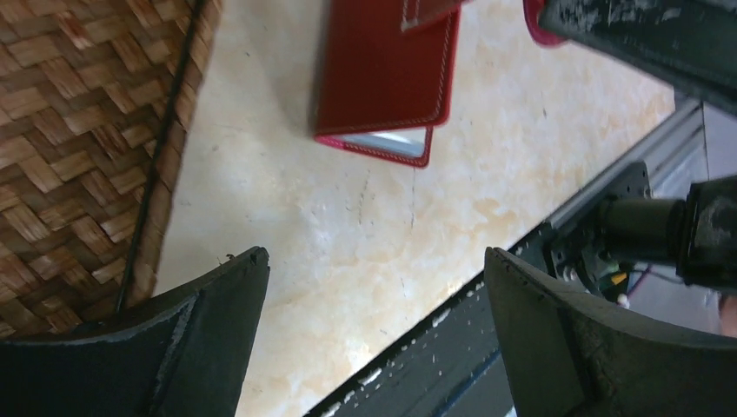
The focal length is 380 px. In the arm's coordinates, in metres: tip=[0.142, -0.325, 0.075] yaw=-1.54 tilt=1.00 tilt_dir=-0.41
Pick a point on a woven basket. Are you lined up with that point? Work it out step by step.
Woven basket: pixel (103, 58)
Spot straight below the gripper: (308, 243)
Gap right in the image ~ -0.092 m
Gap up in the image ~ 0.079 m
Image right, in the arm's axes = (cos(yaw), sin(yaw)) = (cos(-1.54), sin(-1.54)) = (0.031, -1.000)
Image up, in the arm's axes = (-sin(yaw), cos(yaw)) = (1.000, 0.031)
Move = gap right * image right + gap up * image up = -0.092 * (0.031, -1.000) + 0.079 * (1.000, 0.031) = (0.076, 0.094) m
Target = tip + move = (0.142, -0.325) + (0.076, 0.094) = (0.218, -0.231) m
Distance to move = sqrt(0.076**2 + 0.094**2) = 0.121 m
Lined up (within 0.02 m)? 0.121 >= 0.02, so no
